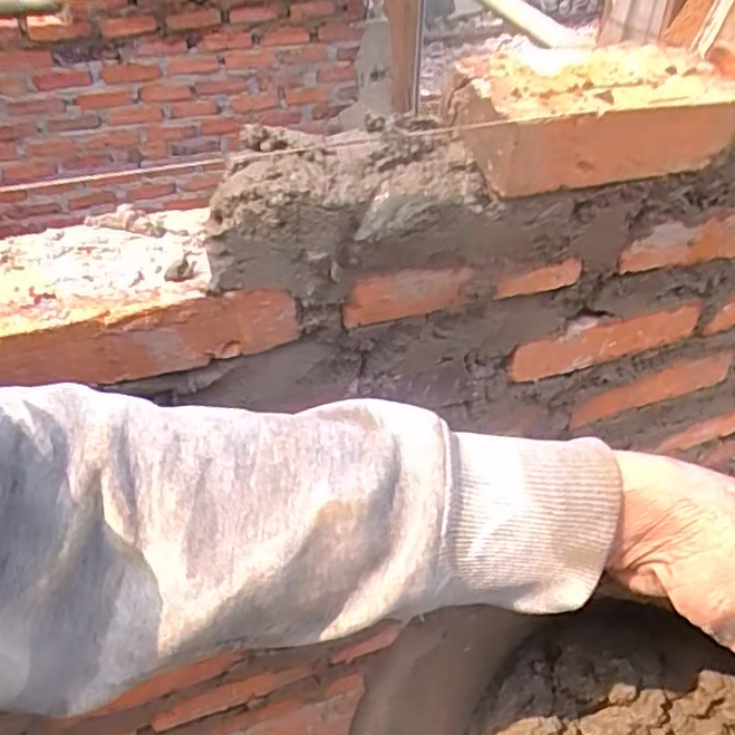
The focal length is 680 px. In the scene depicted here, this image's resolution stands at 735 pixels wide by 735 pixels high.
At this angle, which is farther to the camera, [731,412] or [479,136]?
[731,412]

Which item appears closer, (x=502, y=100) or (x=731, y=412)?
(x=502, y=100)

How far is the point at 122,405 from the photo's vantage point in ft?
0.835

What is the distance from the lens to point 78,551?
9.03 inches

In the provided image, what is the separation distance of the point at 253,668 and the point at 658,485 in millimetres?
463

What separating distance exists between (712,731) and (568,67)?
0.407 m

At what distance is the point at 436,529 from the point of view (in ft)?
0.777

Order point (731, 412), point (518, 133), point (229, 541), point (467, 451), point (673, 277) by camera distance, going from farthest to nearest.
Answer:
point (731, 412), point (673, 277), point (518, 133), point (467, 451), point (229, 541)

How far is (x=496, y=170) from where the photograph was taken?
34.3 centimetres

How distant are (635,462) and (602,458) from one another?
1.4cm

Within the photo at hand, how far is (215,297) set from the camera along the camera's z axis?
1.076 feet

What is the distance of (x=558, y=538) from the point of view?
25.2 cm

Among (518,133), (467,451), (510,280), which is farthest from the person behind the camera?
(510,280)

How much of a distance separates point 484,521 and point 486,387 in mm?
217

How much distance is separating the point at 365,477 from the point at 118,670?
104 mm

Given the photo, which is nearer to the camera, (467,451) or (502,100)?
(467,451)

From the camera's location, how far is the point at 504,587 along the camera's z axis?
26.4 centimetres

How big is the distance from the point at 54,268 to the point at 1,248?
0.032 metres

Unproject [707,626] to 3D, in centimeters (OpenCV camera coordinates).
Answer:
(12.8, 9.7, 25.0)

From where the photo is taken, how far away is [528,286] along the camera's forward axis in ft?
1.314

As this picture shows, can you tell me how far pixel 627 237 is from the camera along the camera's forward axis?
0.405 metres

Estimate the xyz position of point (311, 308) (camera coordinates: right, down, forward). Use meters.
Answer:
(-0.028, -0.030, 0.350)

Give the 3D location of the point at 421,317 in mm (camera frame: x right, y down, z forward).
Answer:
(30, -28, 386)
